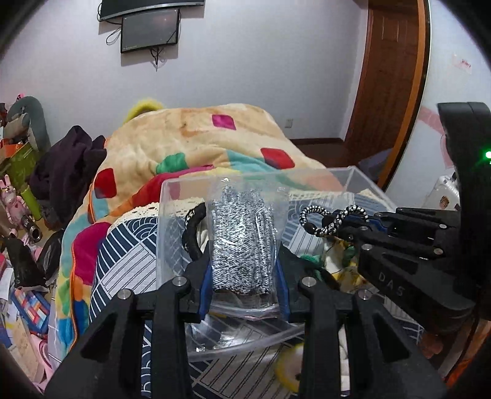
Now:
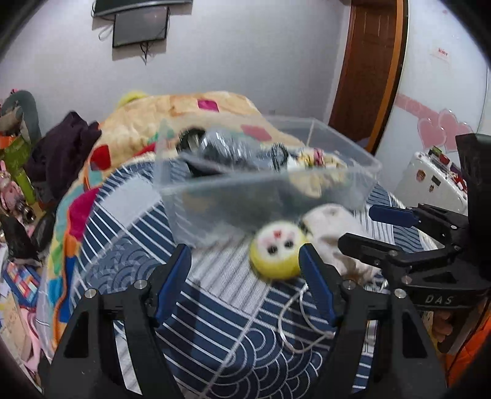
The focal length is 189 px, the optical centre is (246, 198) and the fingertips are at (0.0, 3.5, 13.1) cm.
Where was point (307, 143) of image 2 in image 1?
[345, 186]
